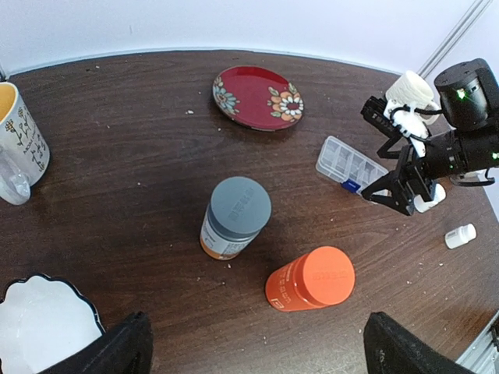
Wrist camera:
1. Which should a helper touch first if told to work through the objects from right to left in this photo, the orange bottle near <317, 280> or the grey cap near <239, 210>?
The orange bottle.
2. Suppose a calibration error shifted a marker from the grey cap near <239, 210> to the orange bottle near <317, 280>. In which direction is the shift, left or right?
Right.
